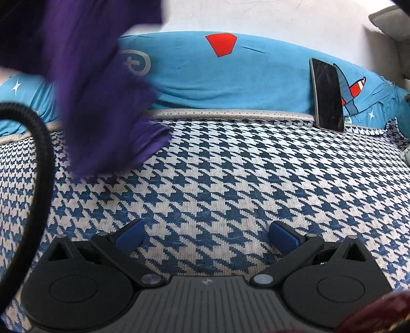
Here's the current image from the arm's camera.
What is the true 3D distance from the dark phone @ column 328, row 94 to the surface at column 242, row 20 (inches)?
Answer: 10.3
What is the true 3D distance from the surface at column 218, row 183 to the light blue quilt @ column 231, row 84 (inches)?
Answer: 8.8
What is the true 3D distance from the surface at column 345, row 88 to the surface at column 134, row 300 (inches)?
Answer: 20.6
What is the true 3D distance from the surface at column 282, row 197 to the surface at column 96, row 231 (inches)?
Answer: 6.9
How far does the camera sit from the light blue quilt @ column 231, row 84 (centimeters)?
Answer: 32.4
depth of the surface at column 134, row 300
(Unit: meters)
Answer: 0.047
